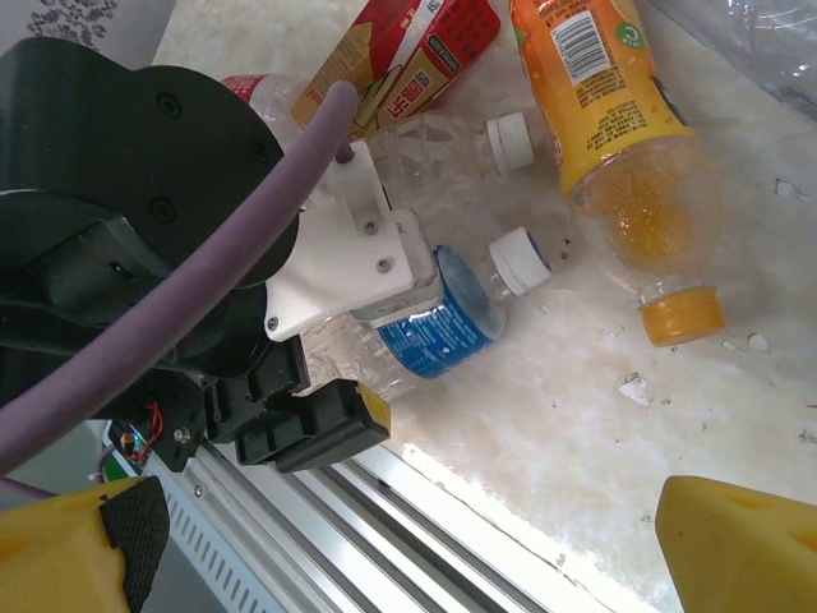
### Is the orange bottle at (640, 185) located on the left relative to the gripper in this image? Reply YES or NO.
NO.

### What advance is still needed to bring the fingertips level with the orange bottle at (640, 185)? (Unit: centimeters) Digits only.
14.6

